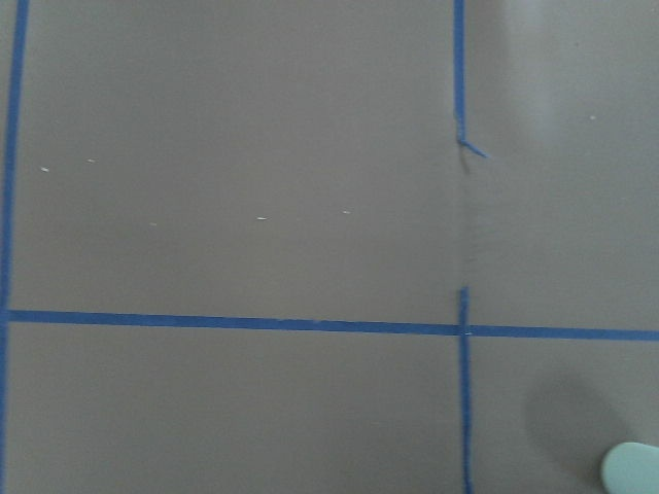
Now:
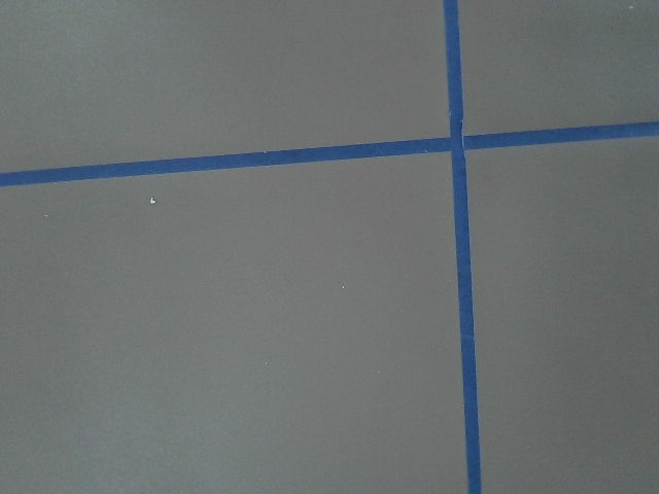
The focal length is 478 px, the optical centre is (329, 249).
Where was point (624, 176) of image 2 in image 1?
[349, 360]
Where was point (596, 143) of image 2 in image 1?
[326, 332]
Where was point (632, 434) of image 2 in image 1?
out of view
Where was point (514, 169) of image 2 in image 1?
[257, 352]
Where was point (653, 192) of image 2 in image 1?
[374, 375]
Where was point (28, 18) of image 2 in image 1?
out of view
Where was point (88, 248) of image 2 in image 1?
out of view
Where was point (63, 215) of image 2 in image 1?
out of view
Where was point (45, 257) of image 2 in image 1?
out of view
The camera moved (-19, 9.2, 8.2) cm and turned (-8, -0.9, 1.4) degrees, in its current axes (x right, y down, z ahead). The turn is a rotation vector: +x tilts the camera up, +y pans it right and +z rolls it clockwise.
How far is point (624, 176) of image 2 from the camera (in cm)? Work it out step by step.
Match in image 1: (349, 360)
Lens distortion: small
With the camera's turn undone = (349, 360) rotated by (8, 0.9, -1.4) degrees = (358, 291)
Shift in x = 358 − 624 = -266 px
Pixels from centre = 358 − 329 = 29 px
Depth = (focal length × move right − pixels from centre × move ahead) / shift = (478 × (-19) − 29 × 8.2) / (-266) = (-9082 − 237.8) / (-266) = -9319.8 / (-266) = 35.0 cm
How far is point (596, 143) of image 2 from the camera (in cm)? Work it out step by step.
Match in image 1: (326, 332)
Lens distortion: small
With the camera's turn undone = (326, 332) rotated by (8, 0.9, -1.4) degrees = (335, 264)
Shift in x = 335 − 596 = -261 px
Pixels from centre = 335 − 329 = 6 px
Depth = (focal length × move right − pixels from centre × move ahead) / shift = (478 × (-19) − 6 × 8.2) / (-261) = (-9082 − 49.2) / (-261) = -9131.2 / (-261) = 35.0 cm
